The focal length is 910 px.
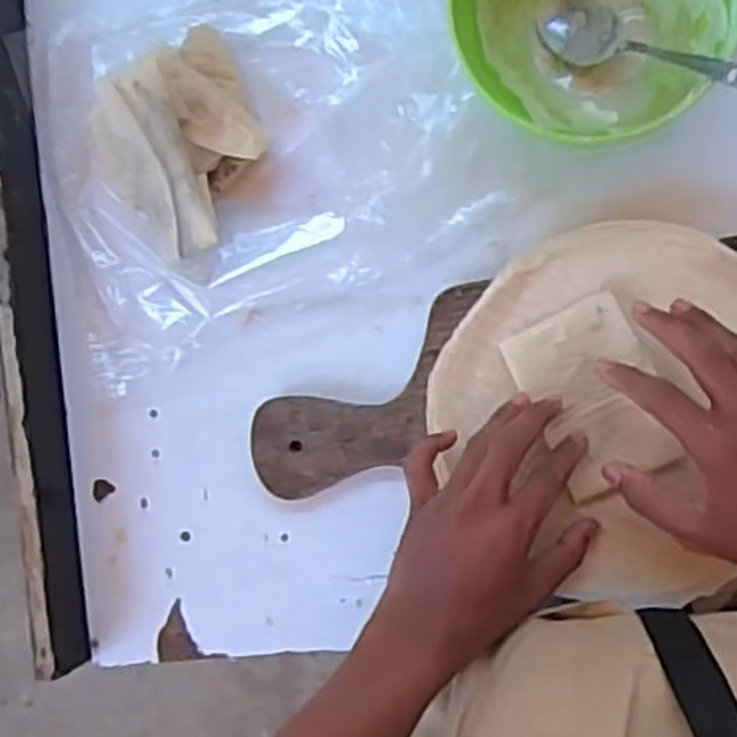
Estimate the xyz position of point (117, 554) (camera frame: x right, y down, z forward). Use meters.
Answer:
(-0.165, 0.123, 0.606)

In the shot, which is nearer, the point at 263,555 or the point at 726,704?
the point at 726,704

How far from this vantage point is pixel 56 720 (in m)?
1.418

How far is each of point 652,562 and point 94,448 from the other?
1.189ft

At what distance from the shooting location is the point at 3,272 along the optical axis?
565mm

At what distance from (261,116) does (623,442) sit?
0.298 meters

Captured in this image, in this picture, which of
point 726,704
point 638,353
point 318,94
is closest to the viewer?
point 726,704

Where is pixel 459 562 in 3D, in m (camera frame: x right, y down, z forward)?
(0.047, 0.099, 0.465)

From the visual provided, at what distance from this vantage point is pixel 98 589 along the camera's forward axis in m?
0.613

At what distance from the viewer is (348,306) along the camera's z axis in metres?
0.567

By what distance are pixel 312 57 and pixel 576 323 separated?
0.232 meters

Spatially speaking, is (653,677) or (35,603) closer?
(653,677)

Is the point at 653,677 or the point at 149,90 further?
the point at 149,90

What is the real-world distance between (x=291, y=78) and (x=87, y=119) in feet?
0.444

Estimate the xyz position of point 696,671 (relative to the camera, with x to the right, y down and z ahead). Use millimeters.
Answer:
(145, 134, 402)

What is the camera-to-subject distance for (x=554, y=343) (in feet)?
1.700

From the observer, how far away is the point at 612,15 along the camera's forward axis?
517mm

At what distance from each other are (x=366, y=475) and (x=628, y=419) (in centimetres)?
16.6

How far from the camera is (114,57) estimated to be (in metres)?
0.588

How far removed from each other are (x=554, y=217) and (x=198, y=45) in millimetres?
243

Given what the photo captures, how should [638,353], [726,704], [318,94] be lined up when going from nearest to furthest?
[726,704] < [638,353] < [318,94]

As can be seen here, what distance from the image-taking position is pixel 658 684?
0.406 m

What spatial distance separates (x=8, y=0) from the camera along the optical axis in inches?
23.28
